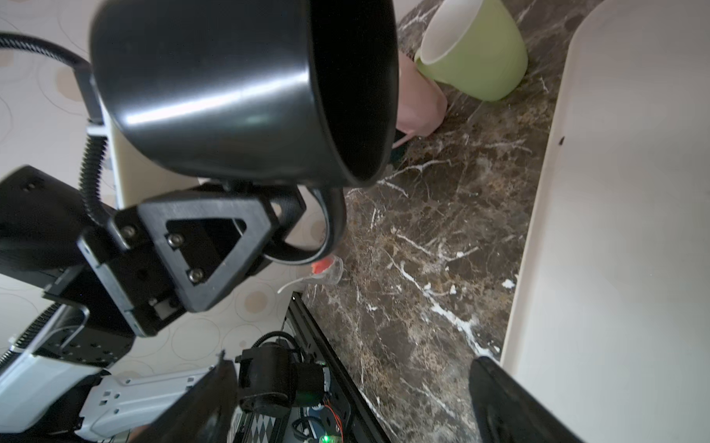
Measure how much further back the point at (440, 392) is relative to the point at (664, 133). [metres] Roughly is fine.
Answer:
Depth difference is 0.09 m.
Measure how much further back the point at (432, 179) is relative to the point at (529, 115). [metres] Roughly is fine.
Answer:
Depth difference is 0.10 m.
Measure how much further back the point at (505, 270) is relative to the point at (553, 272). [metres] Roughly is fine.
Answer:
Depth difference is 0.04 m.
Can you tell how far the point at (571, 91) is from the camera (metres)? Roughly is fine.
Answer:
Estimated at 0.25 m.
